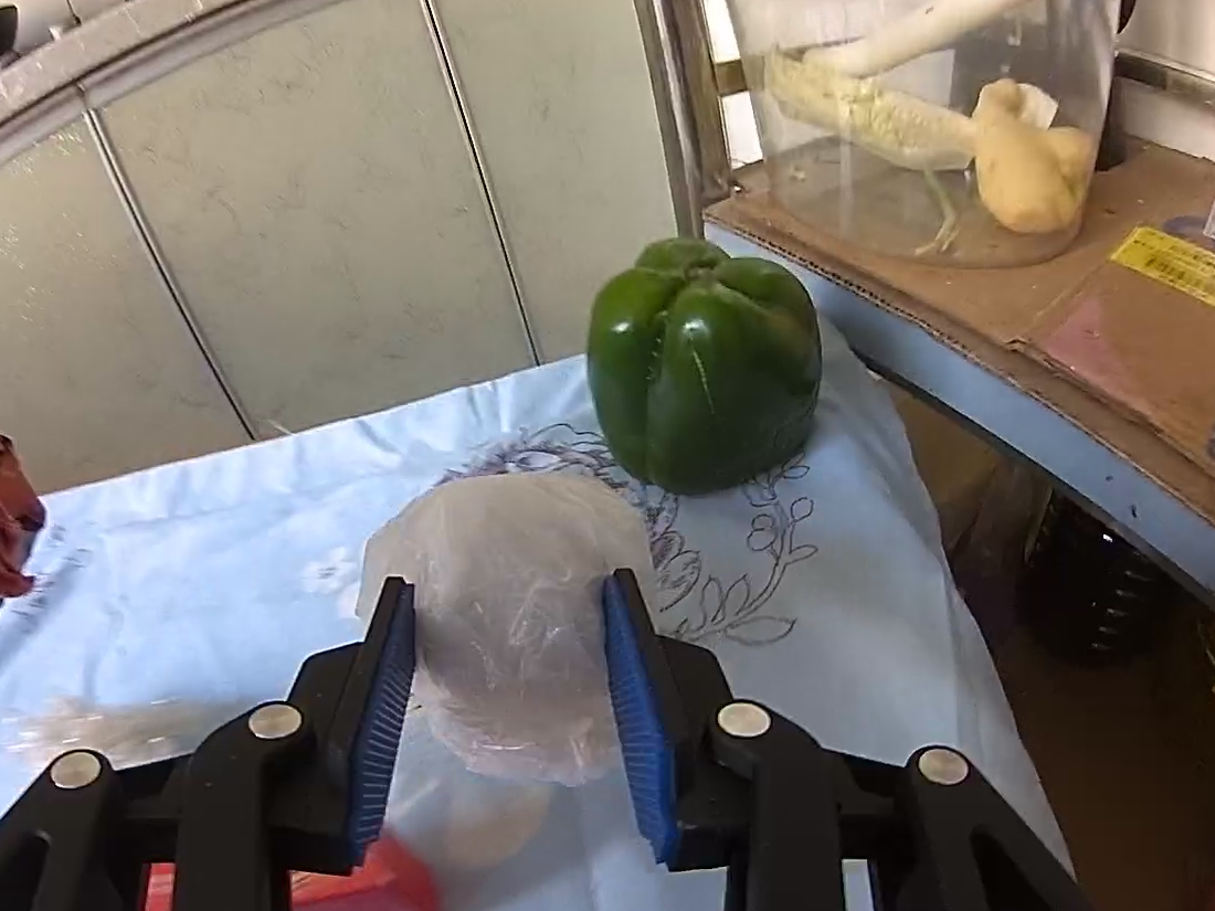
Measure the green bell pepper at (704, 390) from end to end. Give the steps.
Actual span ≈ 9.0 cm
Opposite edges: (704, 242), (704, 491)
Span in the image = 491 - 242 = 249 px
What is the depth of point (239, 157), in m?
0.674
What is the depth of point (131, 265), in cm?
67.6
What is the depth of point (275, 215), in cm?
72.3
